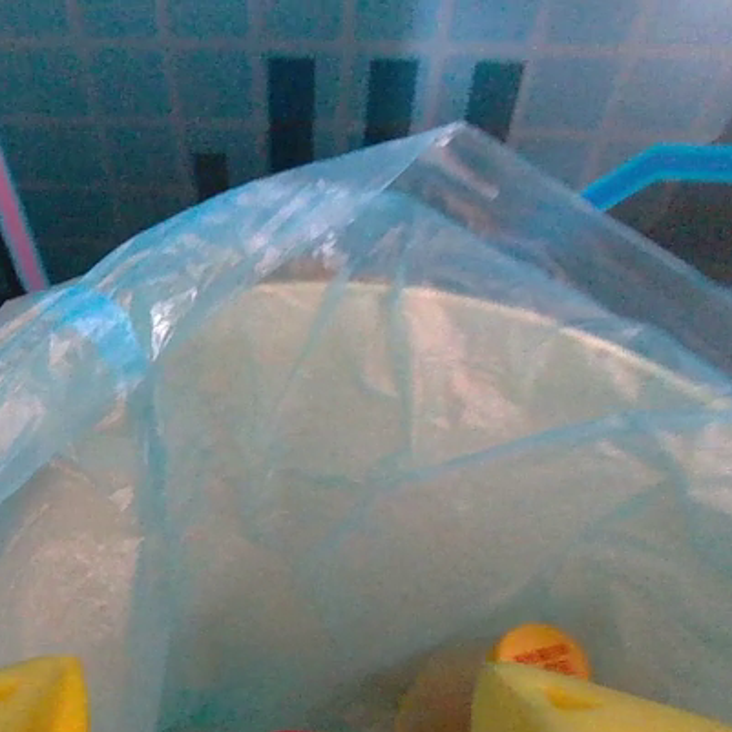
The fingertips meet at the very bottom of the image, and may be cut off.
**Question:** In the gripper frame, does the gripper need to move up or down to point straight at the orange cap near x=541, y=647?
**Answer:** Move down.

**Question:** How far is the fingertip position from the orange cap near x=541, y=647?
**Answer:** Around 16.2cm, I'd say.

